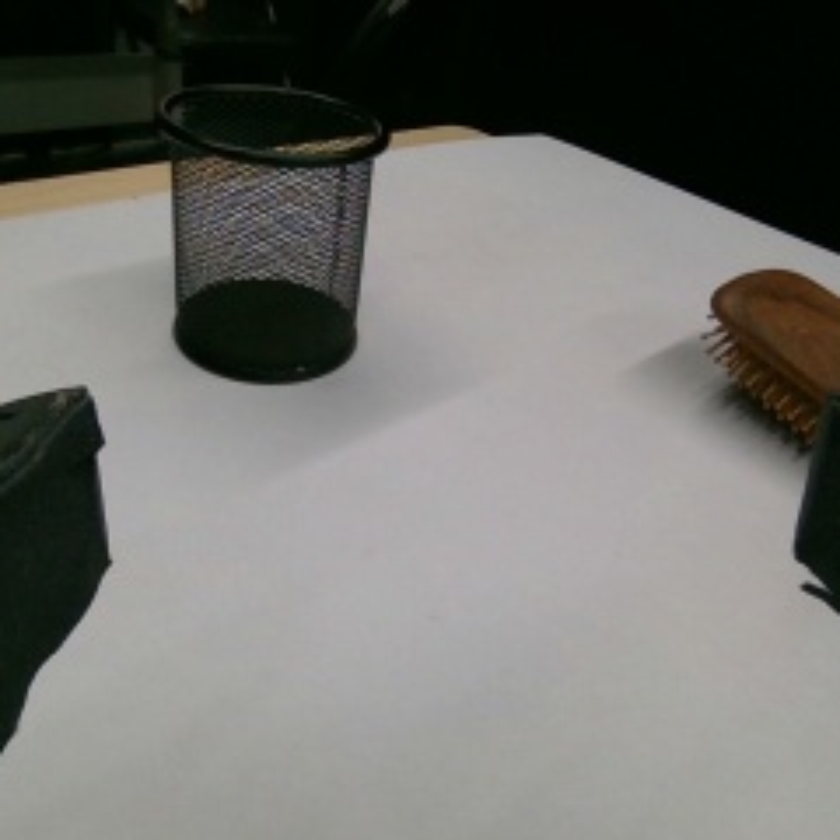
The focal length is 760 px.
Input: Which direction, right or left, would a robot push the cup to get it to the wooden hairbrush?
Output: Right
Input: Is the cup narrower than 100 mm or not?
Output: Yes
